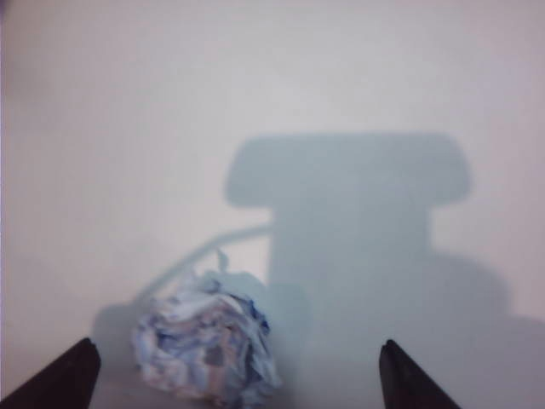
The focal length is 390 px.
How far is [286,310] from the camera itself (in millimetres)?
135

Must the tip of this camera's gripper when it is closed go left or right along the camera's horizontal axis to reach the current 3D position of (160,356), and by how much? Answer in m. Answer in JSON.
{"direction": "left", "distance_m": 0.023}

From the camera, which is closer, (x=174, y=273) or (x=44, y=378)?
(x=44, y=378)

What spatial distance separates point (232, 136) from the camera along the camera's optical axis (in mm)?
144

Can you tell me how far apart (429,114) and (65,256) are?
0.465 feet

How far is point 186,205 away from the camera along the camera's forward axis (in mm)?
142

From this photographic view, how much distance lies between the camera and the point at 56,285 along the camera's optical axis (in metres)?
0.141

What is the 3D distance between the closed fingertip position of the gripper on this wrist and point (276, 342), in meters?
0.041

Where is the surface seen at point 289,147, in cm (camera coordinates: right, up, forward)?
(0.4, 2.0, 14.2)

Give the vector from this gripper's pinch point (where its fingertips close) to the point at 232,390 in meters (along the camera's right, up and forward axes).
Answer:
(-0.003, -0.015, 0.013)

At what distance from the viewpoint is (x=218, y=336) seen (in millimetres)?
109

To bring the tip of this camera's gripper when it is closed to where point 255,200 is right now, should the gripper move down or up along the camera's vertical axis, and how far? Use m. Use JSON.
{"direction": "up", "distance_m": 0.038}

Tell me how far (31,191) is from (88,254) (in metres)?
0.033

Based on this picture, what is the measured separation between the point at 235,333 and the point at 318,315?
0.118 feet

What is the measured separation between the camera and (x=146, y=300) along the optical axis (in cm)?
13.9

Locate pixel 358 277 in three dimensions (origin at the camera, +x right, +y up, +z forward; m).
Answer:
(0.028, -0.026, 0.135)

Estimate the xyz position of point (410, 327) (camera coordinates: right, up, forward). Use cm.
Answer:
(4.5, -4.2, 13.2)

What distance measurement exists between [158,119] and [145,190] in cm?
2.7

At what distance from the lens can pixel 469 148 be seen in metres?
0.138

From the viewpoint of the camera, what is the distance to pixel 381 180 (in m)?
0.138

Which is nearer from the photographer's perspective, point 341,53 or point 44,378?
point 44,378

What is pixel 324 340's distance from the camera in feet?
0.437

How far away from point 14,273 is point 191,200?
0.232ft

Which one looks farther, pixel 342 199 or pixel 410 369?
pixel 342 199
